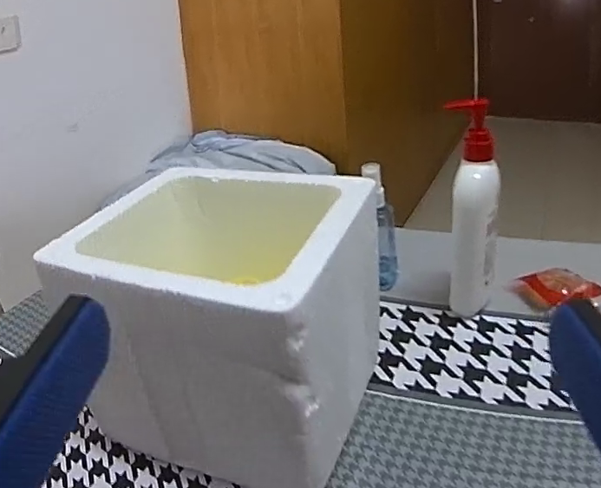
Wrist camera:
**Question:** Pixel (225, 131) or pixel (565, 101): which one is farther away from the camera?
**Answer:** Pixel (565, 101), I'd say.

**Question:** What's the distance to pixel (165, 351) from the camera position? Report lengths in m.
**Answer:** Maybe 0.28 metres.

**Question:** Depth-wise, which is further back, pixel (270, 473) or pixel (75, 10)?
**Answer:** That would be pixel (75, 10).

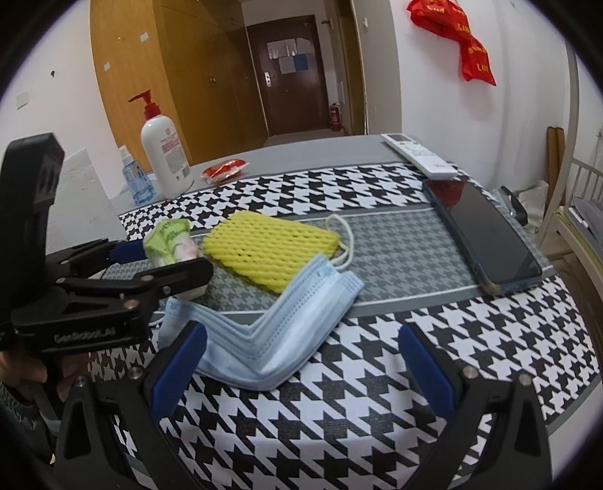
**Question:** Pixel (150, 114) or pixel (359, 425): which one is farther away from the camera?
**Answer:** Pixel (150, 114), I'd say.

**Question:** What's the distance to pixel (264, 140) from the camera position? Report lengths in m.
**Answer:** Maybe 3.21 metres.

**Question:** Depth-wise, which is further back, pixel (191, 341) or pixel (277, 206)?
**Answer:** That would be pixel (277, 206).

